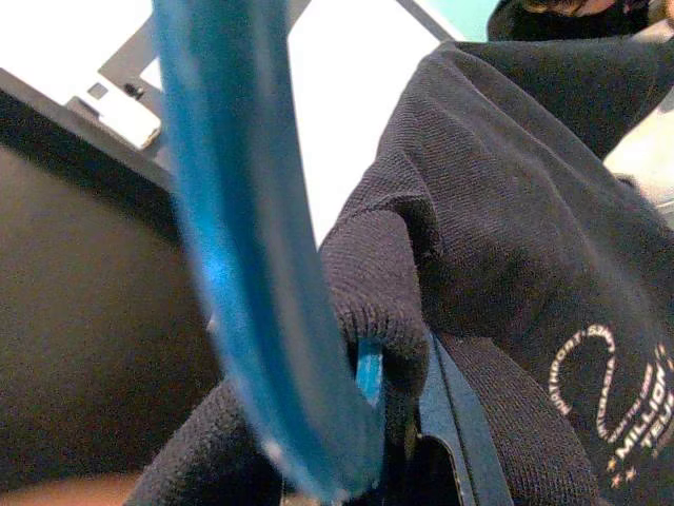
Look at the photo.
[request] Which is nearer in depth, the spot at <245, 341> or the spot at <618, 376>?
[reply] The spot at <245, 341>.
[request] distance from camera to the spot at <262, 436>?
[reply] 6.4 centimeters.
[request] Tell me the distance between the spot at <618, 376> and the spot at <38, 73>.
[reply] 93.0 centimeters.
